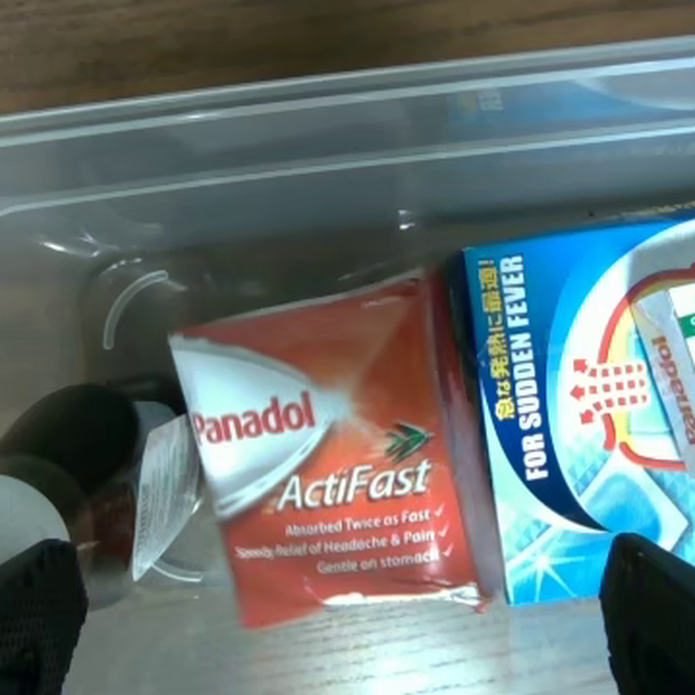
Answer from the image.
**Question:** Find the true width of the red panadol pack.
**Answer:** Around 75 mm

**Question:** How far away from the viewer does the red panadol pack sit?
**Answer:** Around 161 mm

